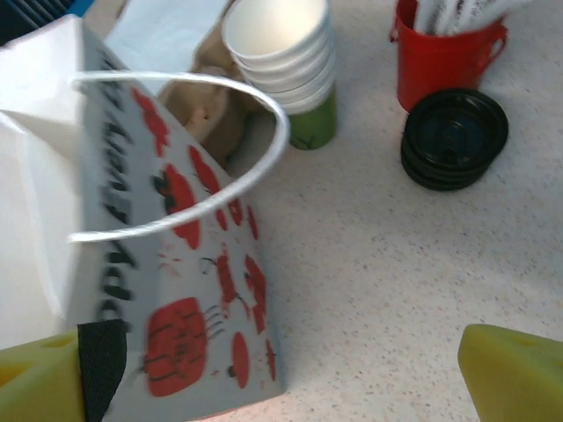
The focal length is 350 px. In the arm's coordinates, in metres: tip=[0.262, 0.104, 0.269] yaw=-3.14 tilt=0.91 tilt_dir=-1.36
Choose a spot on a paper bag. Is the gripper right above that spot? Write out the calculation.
Paper bag: at (202, 290)
Where the gripper would land: (359, 362)
Error right in the picture ≈ -0.079 m
Error up in the picture ≈ 0.038 m
Picture right, in the arm's axes = (cos(yaw), sin(yaw)) = (cos(-3.14), sin(-3.14)) = (-1.000, -0.002)
Picture up, in the arm's axes = (-sin(yaw), cos(yaw)) = (0.002, -1.000)
Move = error right * picture right + error up * picture up = -0.079 * (-1.000, -0.002) + 0.038 * (0.002, -1.000) = (0.079, -0.038) m
New position = tip + move = (0.262, 0.104) + (0.079, -0.038) = (0.341, 0.066) m
Distance to move = sqrt(0.079^2 + (-0.038)^2) = 0.088 m
Lined up (within 0.02 m)? 0.088 >= 0.02, so no
